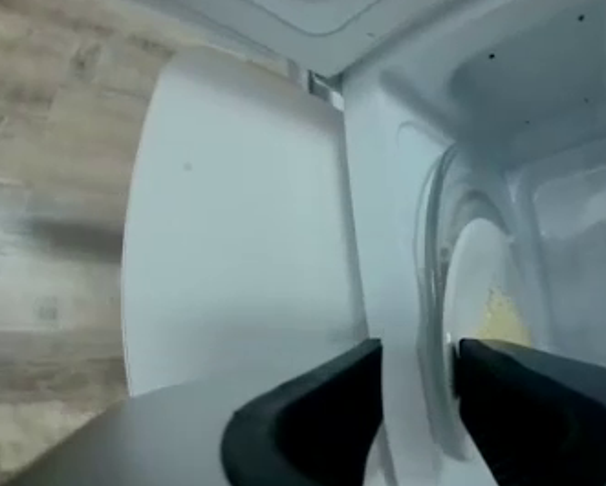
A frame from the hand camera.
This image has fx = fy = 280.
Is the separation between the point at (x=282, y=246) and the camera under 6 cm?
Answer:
No.
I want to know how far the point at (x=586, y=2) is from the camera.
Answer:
5.2 cm.
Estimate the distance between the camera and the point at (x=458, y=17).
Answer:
8.9 cm.
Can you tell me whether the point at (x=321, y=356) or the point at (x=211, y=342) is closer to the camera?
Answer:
The point at (x=211, y=342).
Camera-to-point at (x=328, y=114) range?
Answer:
16.7 cm.
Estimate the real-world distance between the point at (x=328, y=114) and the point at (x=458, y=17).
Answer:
9.7 cm.
